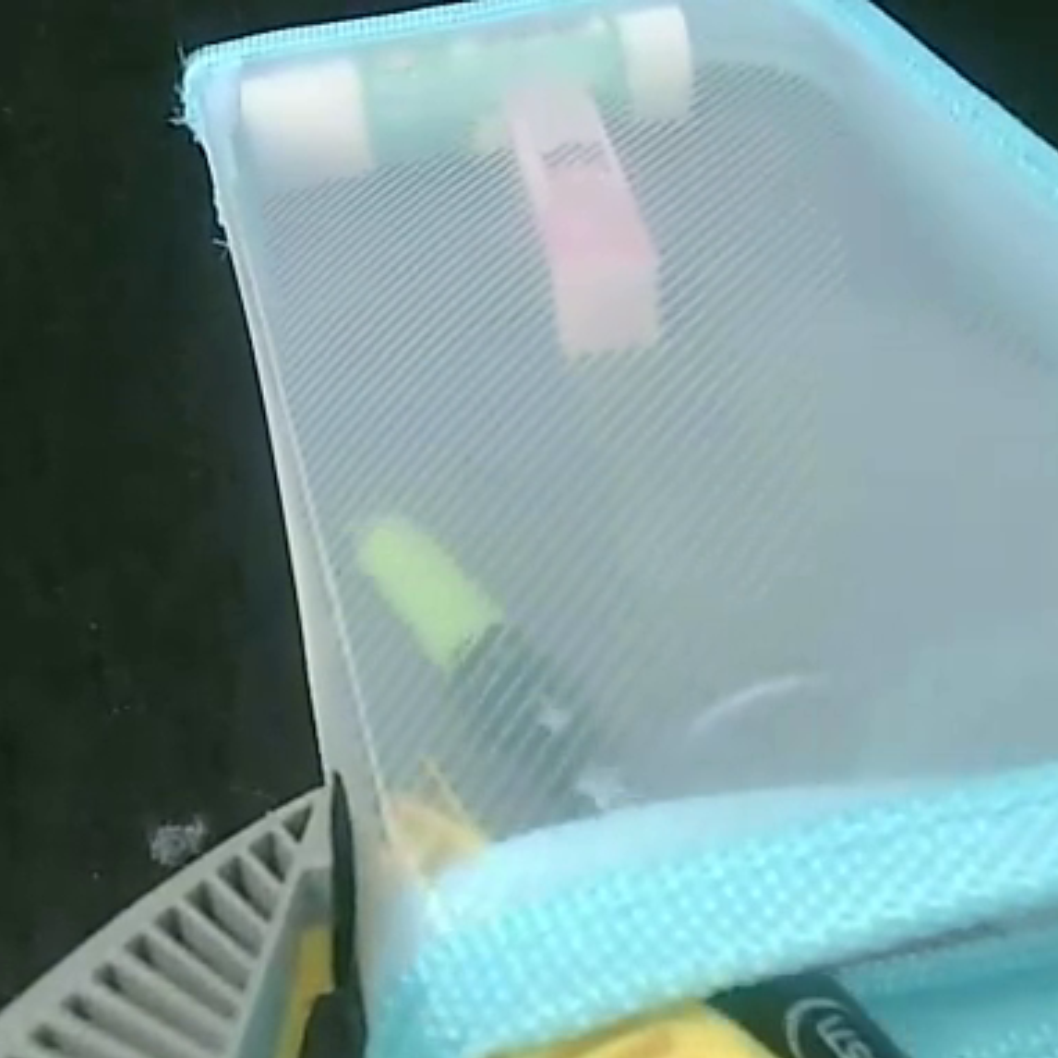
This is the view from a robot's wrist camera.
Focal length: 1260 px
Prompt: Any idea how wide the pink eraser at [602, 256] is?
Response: 1.9 centimeters

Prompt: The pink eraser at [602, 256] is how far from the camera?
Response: 23.7 centimeters

